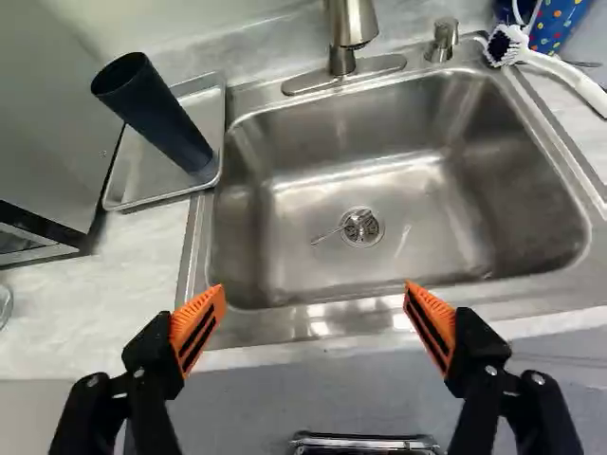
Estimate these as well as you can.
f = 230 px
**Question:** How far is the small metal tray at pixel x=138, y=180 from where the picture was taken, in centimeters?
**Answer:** 45.6 centimeters from the camera.

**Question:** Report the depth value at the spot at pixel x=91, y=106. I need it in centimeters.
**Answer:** Roughly 42.3 centimeters.

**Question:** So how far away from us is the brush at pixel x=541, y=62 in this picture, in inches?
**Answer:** Approximately 14.7 inches.

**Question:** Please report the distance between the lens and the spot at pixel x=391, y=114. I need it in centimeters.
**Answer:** Estimated at 50.4 centimeters.

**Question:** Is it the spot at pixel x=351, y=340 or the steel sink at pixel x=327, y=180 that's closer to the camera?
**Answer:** The spot at pixel x=351, y=340.

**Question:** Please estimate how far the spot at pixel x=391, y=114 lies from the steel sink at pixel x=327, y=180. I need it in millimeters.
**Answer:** ~213 millimeters

